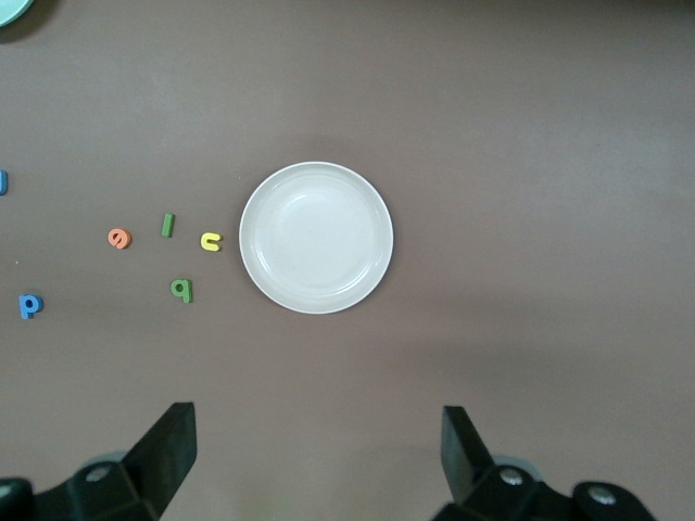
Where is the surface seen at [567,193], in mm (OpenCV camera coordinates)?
(292, -92, 562)

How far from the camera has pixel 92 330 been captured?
23.04 inches

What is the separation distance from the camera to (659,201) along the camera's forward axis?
1.858 ft

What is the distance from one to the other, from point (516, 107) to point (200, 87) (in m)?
0.41

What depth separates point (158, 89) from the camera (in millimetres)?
530

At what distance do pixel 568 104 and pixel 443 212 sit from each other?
21.2 centimetres

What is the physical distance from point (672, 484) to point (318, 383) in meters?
0.56

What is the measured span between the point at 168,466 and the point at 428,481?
0.60 m

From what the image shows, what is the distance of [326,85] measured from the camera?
533 mm

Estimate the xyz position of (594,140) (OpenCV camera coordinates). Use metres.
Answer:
(0.323, -0.161, 0.551)

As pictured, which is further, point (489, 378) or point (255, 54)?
point (489, 378)

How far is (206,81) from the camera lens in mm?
530

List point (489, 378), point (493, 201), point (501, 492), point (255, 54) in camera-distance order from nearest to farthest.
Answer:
point (501, 492), point (255, 54), point (493, 201), point (489, 378)

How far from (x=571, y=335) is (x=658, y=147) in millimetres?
279

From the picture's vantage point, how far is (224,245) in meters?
0.57

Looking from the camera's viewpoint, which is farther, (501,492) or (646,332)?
(646,332)

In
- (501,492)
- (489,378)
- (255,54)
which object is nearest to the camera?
(501,492)

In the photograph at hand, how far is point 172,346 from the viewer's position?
23.28 inches

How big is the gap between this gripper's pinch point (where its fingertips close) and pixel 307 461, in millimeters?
522

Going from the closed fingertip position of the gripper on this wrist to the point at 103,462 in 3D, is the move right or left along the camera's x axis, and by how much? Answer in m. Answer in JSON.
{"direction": "left", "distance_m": 0.053}

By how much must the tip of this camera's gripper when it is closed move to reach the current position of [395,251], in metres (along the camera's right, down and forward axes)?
(0.073, -0.075, 0.408)

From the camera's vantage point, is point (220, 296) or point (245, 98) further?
point (220, 296)

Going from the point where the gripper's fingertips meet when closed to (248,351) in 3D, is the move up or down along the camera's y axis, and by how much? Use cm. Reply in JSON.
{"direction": "down", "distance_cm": 6.6}

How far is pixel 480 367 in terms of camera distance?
1.974 feet

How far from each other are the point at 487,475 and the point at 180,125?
0.55m

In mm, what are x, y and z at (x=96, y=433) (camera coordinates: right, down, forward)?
(-375, 253, 613)

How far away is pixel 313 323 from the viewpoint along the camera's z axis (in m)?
0.59
